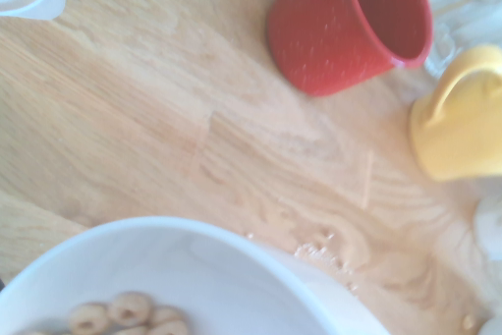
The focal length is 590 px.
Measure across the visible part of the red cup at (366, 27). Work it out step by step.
True size ≈ 10.6 cm
Endpoints: (266, 27), (432, 27)
Size in the image = 432 - 266 = 166 px
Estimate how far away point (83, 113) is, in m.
0.295
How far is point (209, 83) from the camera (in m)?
0.355
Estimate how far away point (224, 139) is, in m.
0.357
